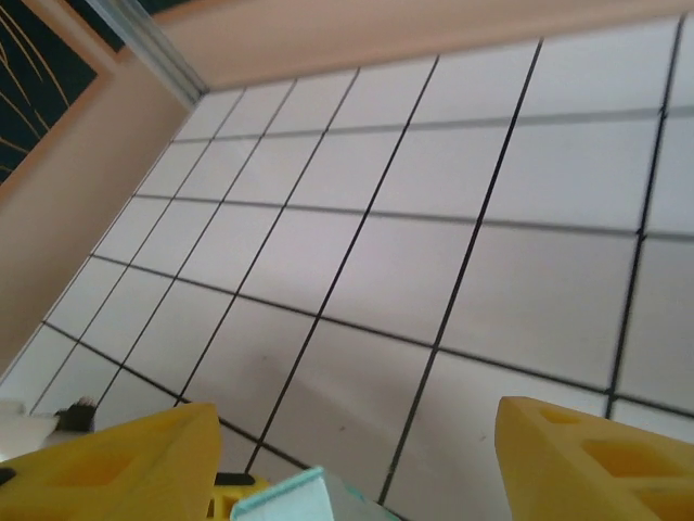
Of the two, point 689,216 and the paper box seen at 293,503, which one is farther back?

Point 689,216.

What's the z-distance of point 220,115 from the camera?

0.608 m.

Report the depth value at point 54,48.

0.573 m.

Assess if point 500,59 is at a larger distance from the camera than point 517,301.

Yes.

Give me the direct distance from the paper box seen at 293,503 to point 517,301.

0.181 m.

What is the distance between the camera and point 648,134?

0.286 m.

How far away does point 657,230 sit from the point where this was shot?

0.252 m.

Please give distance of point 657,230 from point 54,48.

0.715 m.

